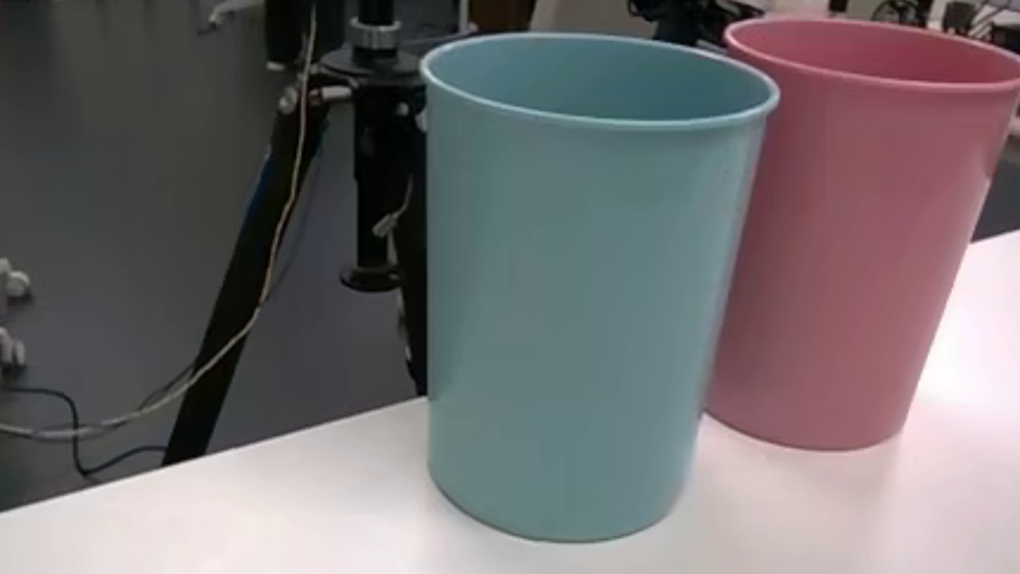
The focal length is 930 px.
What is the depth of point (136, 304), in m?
2.374
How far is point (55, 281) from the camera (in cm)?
244.6
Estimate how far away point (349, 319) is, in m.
2.432
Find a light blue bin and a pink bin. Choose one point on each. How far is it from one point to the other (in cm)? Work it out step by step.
Light blue bin: at (584, 238), depth ≈ 38.5 cm
Pink bin: at (869, 186), depth ≈ 47.2 cm
Difference across the image ≈ 15.8 cm
Depth difference = 47.2 − 38.5 = 8.7 cm
Distance = √(difference across the image² + depth difference²) = √(15.8² + 8.7²) = 18.0 cm
